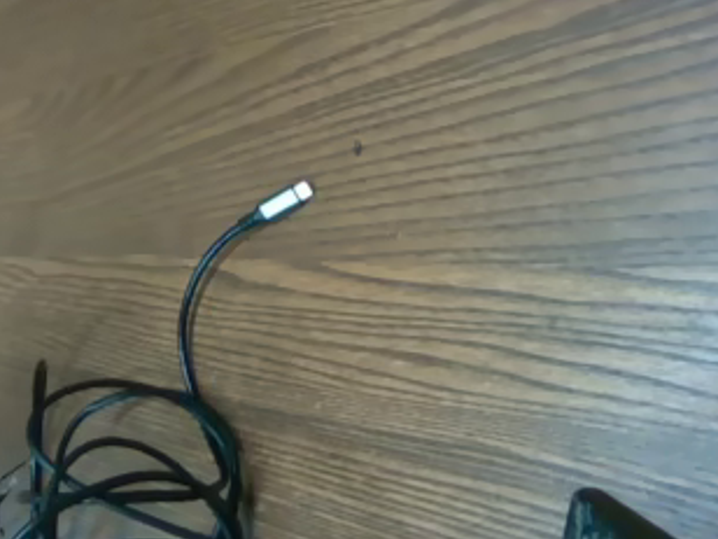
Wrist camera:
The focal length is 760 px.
pixel [176, 24] depth estimate = 45 centimetres
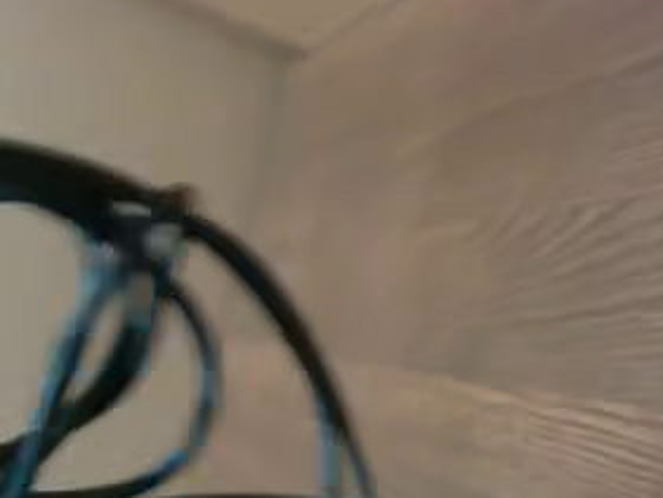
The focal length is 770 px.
pixel [215, 274] depth estimate = 100 centimetres
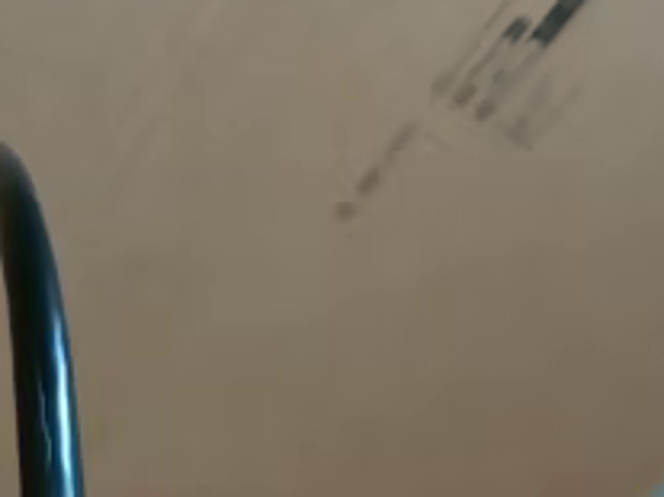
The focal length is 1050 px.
pixel [277, 482] depth estimate = 85 centimetres
